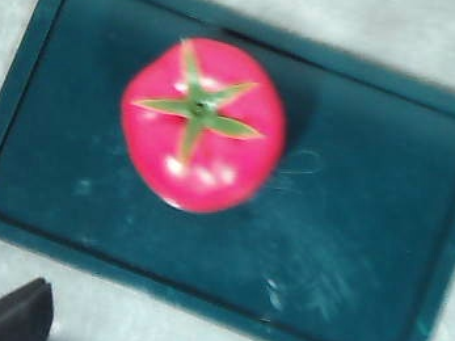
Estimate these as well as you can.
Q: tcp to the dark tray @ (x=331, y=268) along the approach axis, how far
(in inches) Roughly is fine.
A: 7 inches or so.
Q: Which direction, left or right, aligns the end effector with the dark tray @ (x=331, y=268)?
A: Right, that's it.
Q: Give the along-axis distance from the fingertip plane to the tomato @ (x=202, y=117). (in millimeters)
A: Roughly 145 millimeters ahead of the tips.
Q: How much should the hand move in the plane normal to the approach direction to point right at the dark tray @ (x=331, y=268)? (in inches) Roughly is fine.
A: It's 1 inch right and 4 inches down in the gripper's frame.
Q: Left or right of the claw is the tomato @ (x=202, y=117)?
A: Left, that's it.
